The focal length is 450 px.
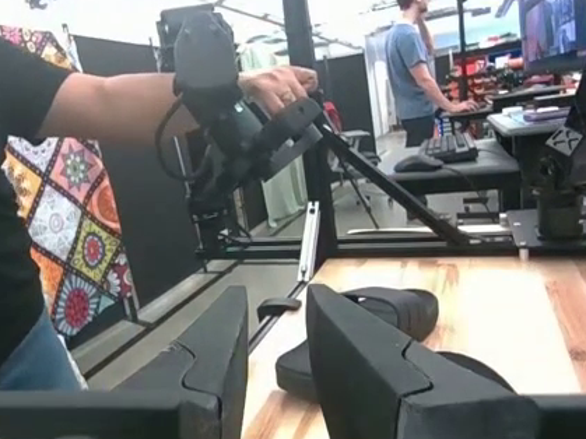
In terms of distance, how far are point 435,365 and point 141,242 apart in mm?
3124

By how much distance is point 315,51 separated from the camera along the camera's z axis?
80.3cm

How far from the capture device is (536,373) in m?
0.453

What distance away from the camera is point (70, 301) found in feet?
7.899

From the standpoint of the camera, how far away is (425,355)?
7.2cm

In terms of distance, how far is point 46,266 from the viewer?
2.267 m

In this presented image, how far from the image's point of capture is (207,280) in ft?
11.485

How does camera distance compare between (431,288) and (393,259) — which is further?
(393,259)

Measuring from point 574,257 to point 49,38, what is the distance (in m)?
2.598

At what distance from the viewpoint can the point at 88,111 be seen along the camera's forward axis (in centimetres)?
56.4

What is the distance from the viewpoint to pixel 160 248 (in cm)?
319.7

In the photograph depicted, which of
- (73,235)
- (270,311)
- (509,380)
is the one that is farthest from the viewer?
(73,235)

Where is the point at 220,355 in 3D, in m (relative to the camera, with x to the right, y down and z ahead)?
(-0.011, 0.021, 0.067)

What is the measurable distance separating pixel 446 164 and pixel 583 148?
58.8 cm

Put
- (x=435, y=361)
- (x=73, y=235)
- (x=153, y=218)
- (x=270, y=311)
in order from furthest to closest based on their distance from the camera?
(x=153, y=218) > (x=73, y=235) > (x=270, y=311) > (x=435, y=361)

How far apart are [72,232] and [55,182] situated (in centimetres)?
30.1

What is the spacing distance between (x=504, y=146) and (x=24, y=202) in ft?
6.974

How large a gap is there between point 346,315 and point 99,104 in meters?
0.568

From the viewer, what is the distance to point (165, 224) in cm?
324.4

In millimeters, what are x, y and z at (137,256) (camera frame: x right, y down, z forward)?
(-1058, 252, 2970)

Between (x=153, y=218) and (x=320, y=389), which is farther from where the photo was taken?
(x=153, y=218)

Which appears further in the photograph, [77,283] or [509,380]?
[77,283]

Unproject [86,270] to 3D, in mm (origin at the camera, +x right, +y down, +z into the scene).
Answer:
(-1219, 301, 2531)
